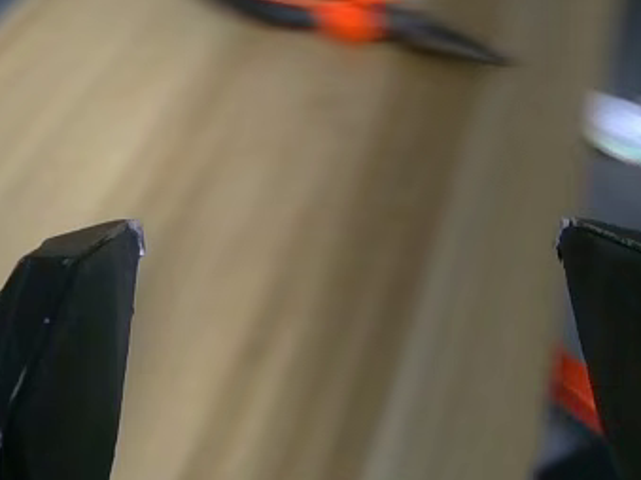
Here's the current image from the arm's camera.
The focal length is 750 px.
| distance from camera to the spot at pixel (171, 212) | 33.1 cm |
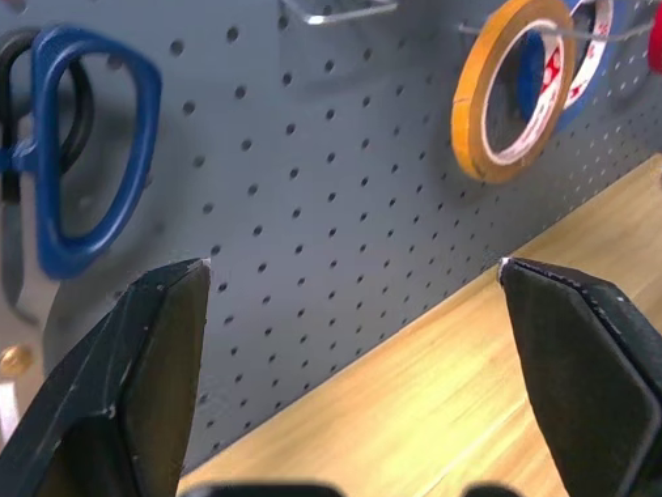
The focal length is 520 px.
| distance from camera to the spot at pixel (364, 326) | 39.4 cm |
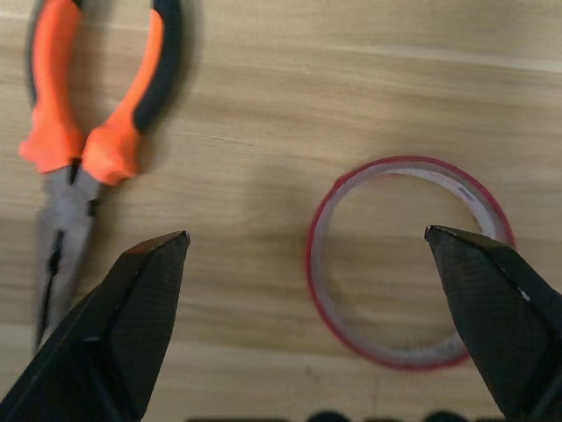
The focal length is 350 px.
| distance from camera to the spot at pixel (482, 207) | 14.8 cm |
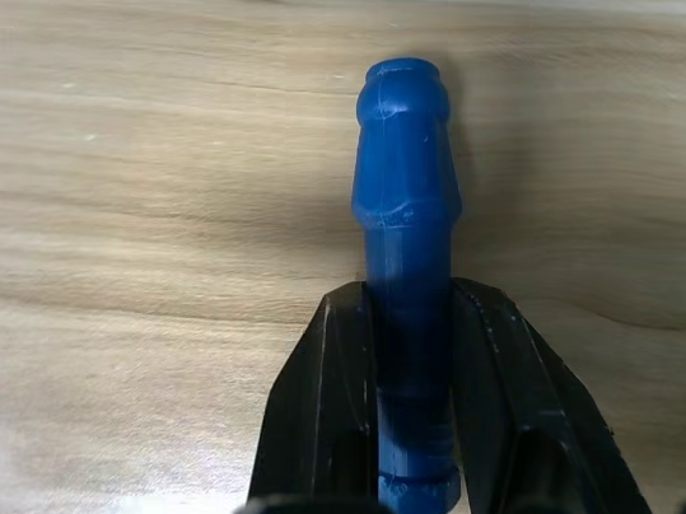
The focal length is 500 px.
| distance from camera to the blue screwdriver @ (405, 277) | 9.1 cm |
